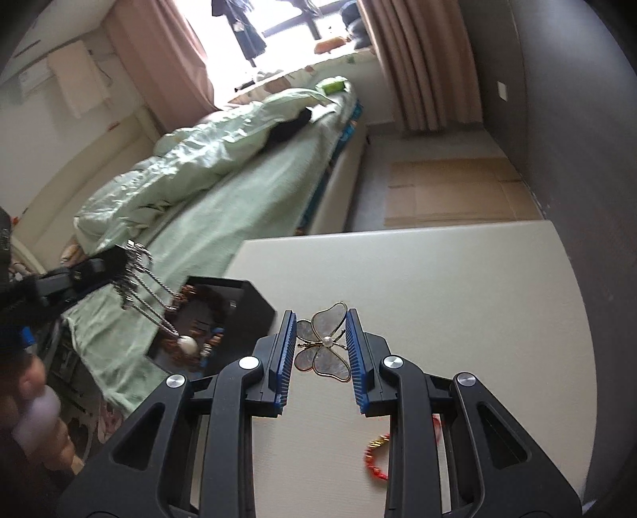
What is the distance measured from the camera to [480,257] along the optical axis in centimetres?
21.0

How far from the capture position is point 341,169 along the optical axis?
34.26 inches

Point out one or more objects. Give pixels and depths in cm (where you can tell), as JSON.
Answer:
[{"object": "red cord bracelet", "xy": [376, 458]}, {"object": "box", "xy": [239, 307], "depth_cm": 20.8}, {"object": "gold butterfly brooch", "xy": [323, 349], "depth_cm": 11.6}, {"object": "white table", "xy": [438, 299], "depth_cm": 20.3}, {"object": "chain", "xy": [147, 287]}]

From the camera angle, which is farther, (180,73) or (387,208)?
(180,73)

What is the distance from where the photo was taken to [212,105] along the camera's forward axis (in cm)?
147.9

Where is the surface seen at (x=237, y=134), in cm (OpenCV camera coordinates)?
(-27.1, -40.0, 71.1)

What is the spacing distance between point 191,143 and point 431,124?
1.380 meters

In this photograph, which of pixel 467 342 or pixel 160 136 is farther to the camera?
pixel 160 136

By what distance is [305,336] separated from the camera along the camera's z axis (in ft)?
0.395

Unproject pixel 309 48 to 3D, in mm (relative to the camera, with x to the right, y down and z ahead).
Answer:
(-86, -1980, 1723)

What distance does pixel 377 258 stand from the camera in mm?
263

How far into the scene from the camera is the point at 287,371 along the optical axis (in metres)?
0.084

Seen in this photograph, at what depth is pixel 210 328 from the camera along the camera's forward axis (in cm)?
24.7

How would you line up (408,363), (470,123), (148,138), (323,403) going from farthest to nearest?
(148,138) > (470,123) > (323,403) > (408,363)

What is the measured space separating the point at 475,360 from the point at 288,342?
0.156m

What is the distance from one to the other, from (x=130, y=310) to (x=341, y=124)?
38.57 inches

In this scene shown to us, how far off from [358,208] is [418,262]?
868 mm

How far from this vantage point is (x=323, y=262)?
28.8 cm
